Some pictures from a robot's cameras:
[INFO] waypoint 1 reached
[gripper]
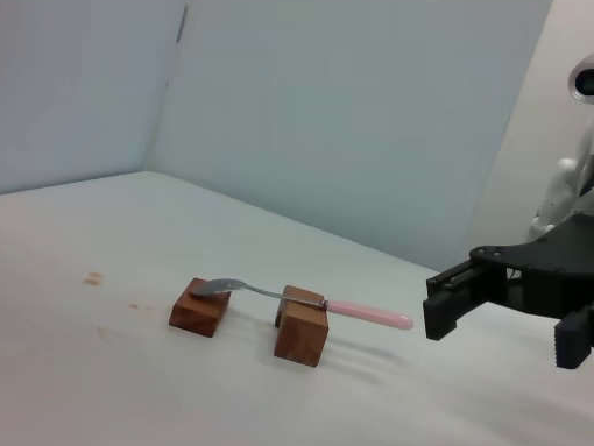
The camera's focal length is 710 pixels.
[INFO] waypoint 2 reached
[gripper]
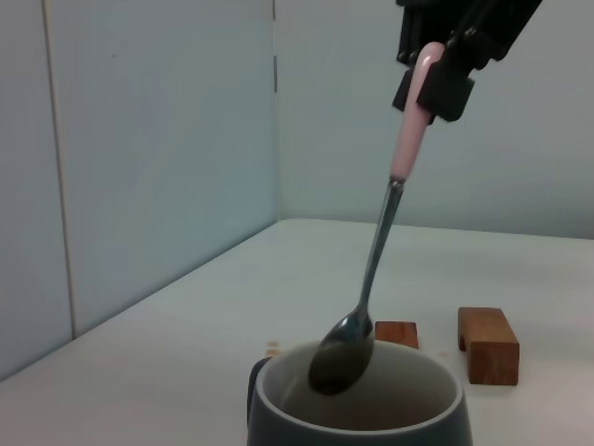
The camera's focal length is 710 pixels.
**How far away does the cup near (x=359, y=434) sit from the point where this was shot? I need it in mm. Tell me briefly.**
240 millimeters, roughly.

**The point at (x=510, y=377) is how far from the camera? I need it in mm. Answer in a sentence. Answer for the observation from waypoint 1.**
I'd estimate 548 millimeters.

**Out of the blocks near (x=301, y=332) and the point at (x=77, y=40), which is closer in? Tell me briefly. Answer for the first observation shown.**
the blocks near (x=301, y=332)

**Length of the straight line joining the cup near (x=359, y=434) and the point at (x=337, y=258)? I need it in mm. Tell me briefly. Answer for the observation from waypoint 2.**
Somewhere around 504 millimeters.

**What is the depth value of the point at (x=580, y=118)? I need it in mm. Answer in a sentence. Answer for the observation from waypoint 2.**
I'd say 793 millimeters.

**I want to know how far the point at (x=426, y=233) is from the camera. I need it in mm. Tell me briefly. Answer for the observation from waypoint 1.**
Looks like 846 millimeters.

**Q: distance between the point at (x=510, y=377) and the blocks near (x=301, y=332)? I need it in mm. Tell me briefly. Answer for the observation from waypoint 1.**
Straight line: 187 millimeters.

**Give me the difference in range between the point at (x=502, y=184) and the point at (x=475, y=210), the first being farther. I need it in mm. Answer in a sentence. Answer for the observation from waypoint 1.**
That's about 560 millimeters.

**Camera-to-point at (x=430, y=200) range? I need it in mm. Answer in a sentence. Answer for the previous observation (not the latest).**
It's about 839 millimeters away.

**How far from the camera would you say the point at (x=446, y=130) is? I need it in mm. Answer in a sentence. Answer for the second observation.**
Its depth is about 843 millimeters.

